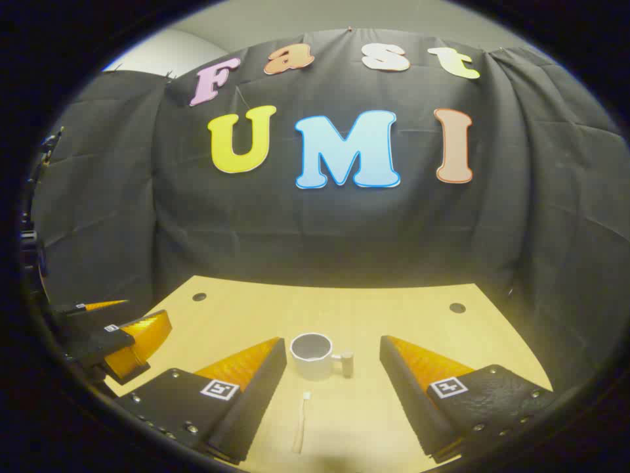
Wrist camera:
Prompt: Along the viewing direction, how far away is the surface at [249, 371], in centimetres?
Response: 9.3 cm

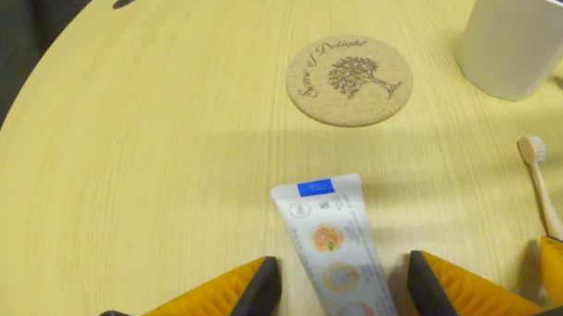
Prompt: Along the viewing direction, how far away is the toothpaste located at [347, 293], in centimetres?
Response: 13.9 cm

